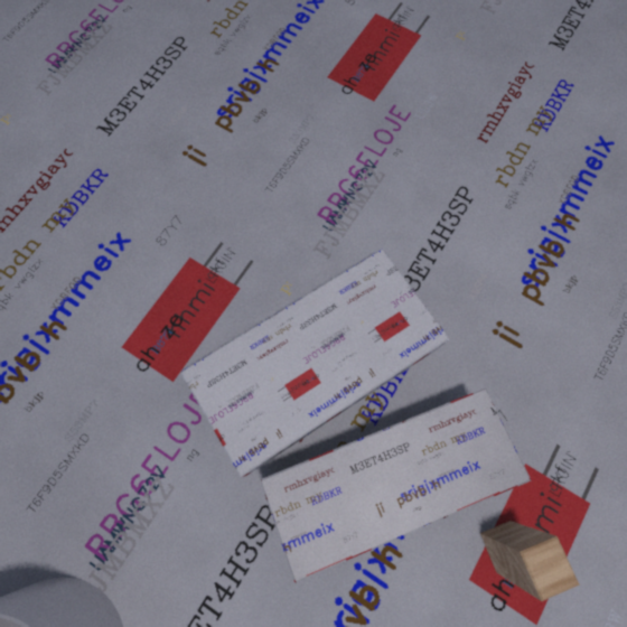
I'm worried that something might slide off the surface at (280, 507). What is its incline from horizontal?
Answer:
0 deg
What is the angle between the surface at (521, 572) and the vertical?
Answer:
0 deg
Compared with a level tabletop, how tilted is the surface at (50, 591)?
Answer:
89 deg
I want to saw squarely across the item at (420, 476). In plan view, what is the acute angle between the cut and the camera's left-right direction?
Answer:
69 deg
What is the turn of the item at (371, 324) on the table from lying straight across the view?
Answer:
33 deg
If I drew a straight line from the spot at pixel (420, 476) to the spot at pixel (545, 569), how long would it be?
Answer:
0.06 meters
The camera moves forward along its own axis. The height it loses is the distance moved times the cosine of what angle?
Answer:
16 deg
